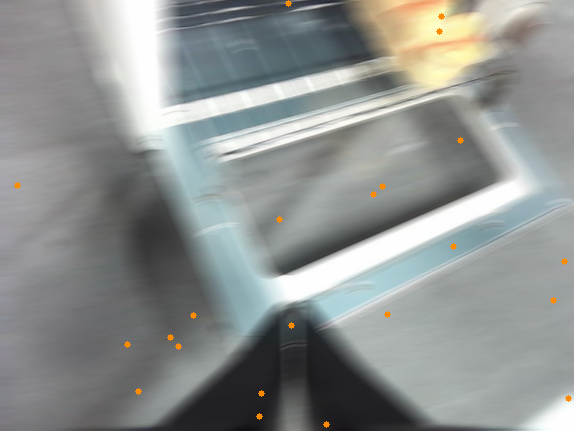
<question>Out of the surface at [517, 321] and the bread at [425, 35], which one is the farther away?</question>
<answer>The surface at [517, 321].</answer>
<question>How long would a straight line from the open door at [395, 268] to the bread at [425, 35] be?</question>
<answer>0.156 metres.</answer>
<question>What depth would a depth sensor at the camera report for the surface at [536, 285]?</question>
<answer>0.351 metres.</answer>
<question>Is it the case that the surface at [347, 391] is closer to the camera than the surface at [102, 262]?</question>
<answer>Yes.</answer>
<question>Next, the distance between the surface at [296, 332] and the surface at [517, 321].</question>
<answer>0.300 metres.</answer>
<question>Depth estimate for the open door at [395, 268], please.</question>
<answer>0.275 metres.</answer>
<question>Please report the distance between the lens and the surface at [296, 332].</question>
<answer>0.099 metres.</answer>
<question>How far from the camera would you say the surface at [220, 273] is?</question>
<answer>0.248 metres.</answer>
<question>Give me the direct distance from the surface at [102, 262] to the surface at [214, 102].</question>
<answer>0.132 metres.</answer>
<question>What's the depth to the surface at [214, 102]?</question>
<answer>0.284 metres.</answer>
